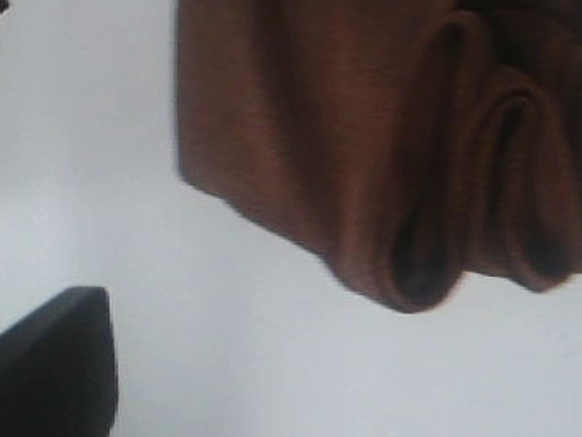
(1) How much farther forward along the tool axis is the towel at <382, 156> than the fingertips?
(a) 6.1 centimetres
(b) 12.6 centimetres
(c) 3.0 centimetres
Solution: b
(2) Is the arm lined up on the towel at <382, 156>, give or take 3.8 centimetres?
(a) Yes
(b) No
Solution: a
